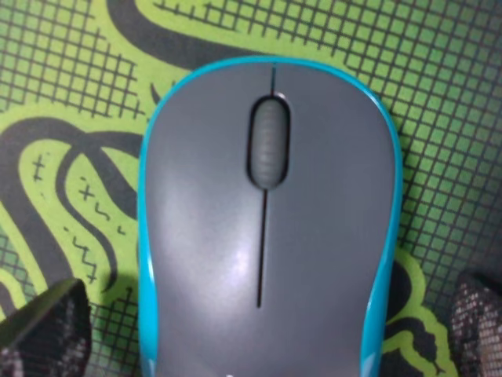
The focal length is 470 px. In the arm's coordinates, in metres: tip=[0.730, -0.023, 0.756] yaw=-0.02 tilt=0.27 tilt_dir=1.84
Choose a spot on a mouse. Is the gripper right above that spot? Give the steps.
Mouse: pixel (267, 227)
Going straight down, the gripper lands at: (267, 312)
Gap right in the image ≈ 0.000 m
Gap up in the image ≈ 0.026 m
Image right, in the arm's axes = (cos(yaw), sin(yaw)) = (cos(-0.02), sin(-0.02)) = (1.000, -0.020)
Image up, in the arm's axes = (-sin(yaw), cos(yaw)) = (0.020, 1.000)
Move = gap right × image right + gap up × image up = 0.000 × (1.000, -0.020) + 0.026 × (0.020, 1.000) = (0.001, 0.026) m
Goal = tip + move = (0.730, -0.023) + (0.001, 0.026) = (0.731, 0.003) m
Length of the move = √(0.001² + 0.026²) = 0.026 m
Lined up (within 0.02 m)? 0.026 ≥ 0.02, so no
